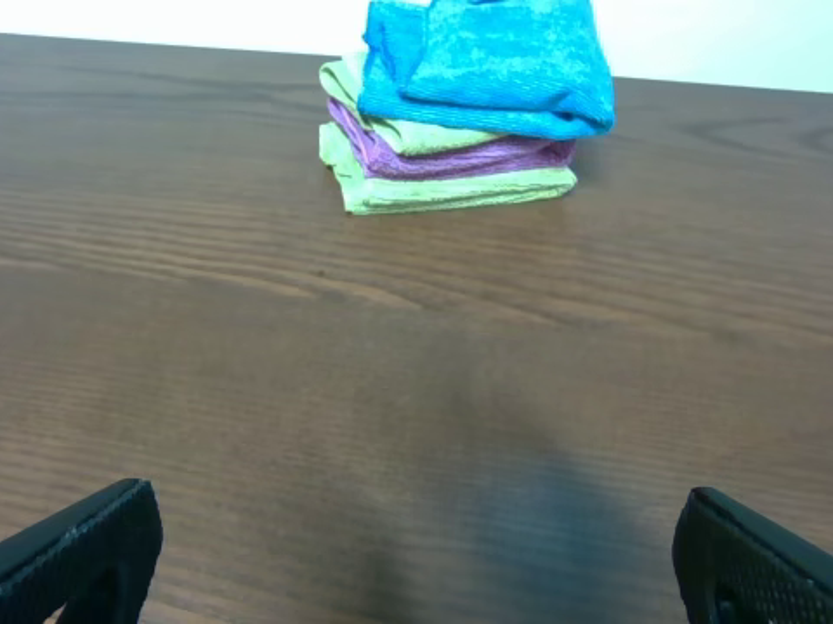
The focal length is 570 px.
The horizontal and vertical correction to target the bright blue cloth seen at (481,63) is 4 centimetres to the right and 6 centimetres up.
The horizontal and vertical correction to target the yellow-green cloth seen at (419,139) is 0 centimetres to the right and 2 centimetres up.
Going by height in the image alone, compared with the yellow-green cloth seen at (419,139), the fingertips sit lower.
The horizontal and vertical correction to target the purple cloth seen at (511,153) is 6 centimetres to the right and 1 centimetre up.
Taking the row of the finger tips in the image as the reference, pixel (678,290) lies above it.
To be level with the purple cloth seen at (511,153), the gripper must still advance 30 centimetres.
